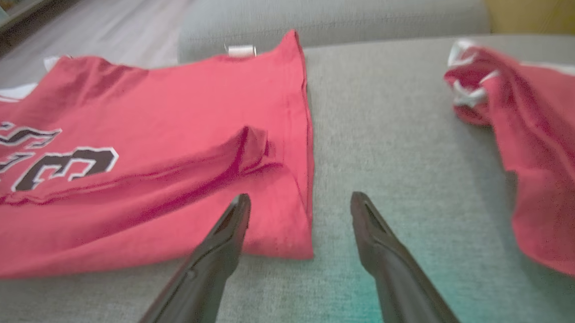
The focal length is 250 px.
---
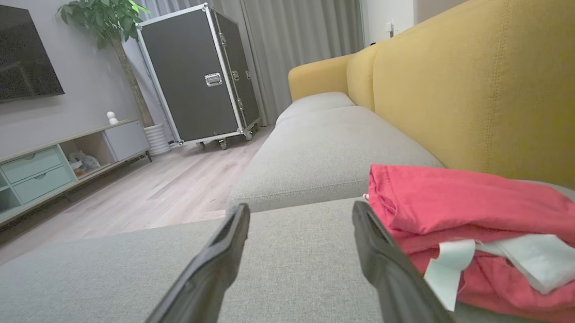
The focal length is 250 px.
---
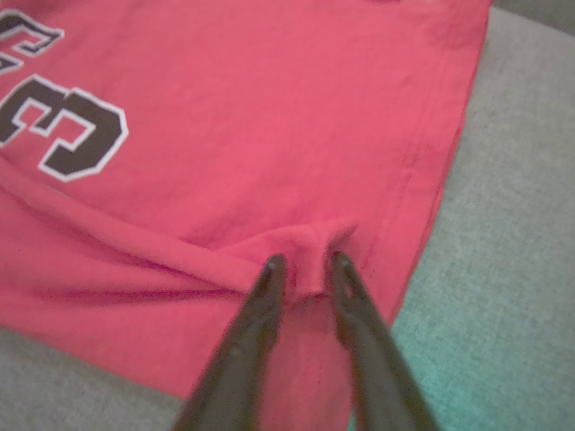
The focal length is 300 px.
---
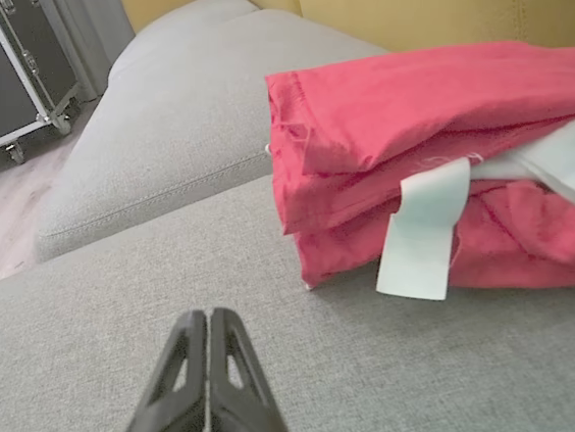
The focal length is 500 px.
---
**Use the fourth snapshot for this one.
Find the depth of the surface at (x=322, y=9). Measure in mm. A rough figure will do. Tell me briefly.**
1258 mm or so.

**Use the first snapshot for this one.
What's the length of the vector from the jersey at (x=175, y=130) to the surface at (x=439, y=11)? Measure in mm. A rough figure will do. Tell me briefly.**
roughly 428 mm

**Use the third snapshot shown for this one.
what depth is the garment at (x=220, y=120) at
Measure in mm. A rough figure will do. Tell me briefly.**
It's 147 mm away.

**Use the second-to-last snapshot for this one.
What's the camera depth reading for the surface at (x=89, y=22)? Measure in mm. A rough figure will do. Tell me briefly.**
The depth is 183 mm.

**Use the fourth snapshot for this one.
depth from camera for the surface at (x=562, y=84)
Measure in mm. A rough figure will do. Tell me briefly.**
Depth: 219 mm.

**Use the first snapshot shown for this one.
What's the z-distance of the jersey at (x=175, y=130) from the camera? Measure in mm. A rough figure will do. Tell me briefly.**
It's about 199 mm away.

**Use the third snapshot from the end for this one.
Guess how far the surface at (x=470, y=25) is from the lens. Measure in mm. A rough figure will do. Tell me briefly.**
522 mm from the camera.

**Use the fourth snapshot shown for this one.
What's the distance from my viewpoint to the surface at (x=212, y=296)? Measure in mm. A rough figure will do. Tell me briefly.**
273 mm or so.

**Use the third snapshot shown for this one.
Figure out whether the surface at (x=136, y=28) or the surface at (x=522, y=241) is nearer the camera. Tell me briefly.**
That's the surface at (x=522, y=241).

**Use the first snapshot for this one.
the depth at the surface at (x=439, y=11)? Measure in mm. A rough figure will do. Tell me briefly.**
Somewhere near 386 mm.

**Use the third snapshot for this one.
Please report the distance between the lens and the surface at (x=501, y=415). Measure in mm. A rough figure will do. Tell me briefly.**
It's 95 mm away.

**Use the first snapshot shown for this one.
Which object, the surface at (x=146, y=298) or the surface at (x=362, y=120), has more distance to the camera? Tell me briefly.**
The surface at (x=362, y=120) is farther.

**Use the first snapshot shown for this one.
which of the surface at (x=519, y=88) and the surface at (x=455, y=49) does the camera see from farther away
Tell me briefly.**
The more distant is the surface at (x=455, y=49).

